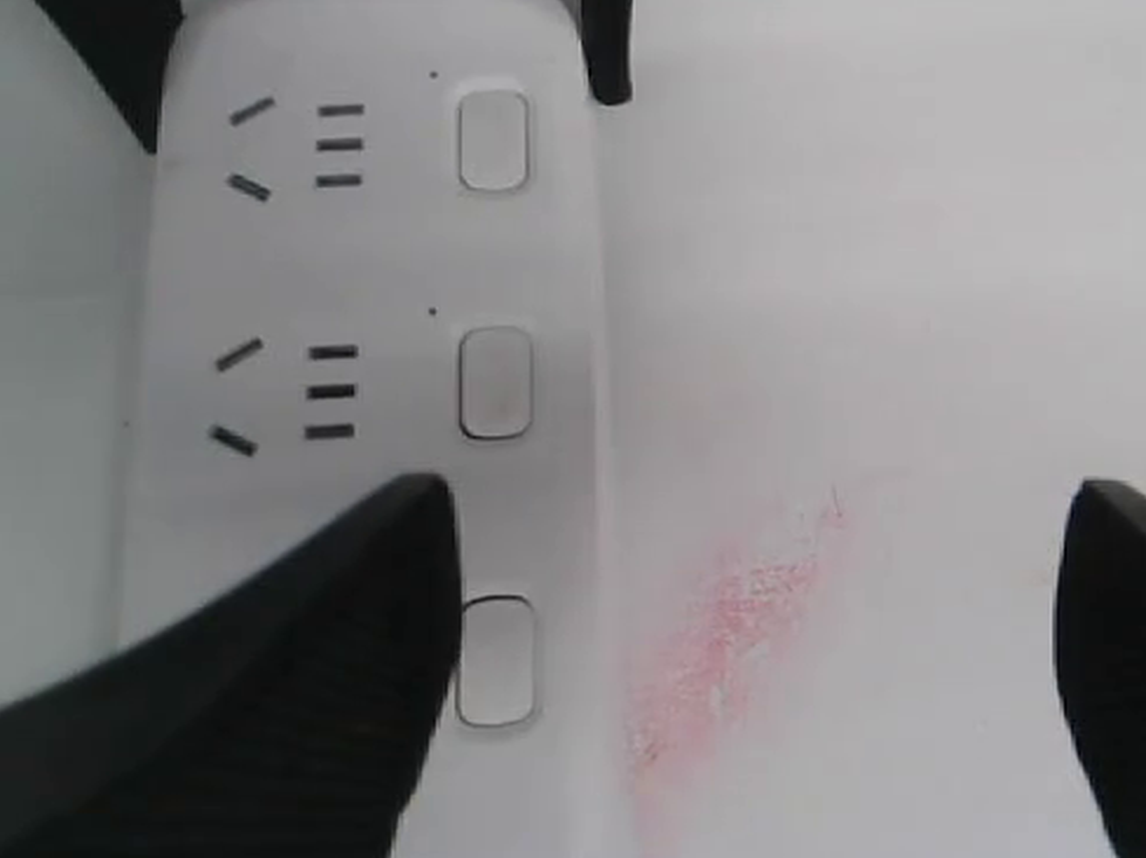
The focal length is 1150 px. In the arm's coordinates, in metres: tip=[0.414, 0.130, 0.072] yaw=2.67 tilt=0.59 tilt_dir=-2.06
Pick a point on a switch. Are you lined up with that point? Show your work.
Switch: at (493, 657)
Going straight down, the gripper lands at: (733, 595)
Gap right in the picture ≈ -0.037 m
Gap up in the picture ≈ -0.009 m
Picture right, in the arm's axes = (cos(yaw), sin(yaw)) = (cos(2.67), sin(2.67)) = (-0.891, 0.454)
Picture up, in the arm's axes = (-sin(yaw), cos(yaw)) = (-0.454, -0.891)
Move = gap right · picture right + gap up · picture up = -0.037 · (-0.891, 0.454) + (-0.009) · (-0.454, -0.891) = (0.037, -0.009) m
Target = tip + move = (0.414, 0.130) + (0.037, -0.009) = (0.451, 0.121) m
Distance to move = √(0.037² + (-0.009)²) = 0.038 m
Lined up (within 0.02 m)? 0.038 ≥ 0.02, so no
